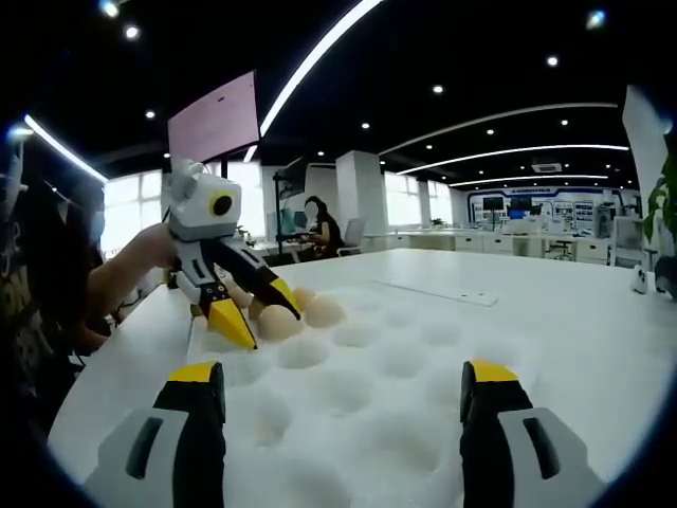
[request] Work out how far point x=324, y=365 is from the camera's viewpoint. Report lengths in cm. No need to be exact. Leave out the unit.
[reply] 15
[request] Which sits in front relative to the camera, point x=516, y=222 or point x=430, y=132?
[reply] point x=516, y=222
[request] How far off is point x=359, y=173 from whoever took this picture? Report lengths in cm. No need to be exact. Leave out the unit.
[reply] 439
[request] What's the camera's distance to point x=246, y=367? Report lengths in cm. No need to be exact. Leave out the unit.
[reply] 14
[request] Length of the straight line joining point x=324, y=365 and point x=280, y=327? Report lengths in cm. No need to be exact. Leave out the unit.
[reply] 6
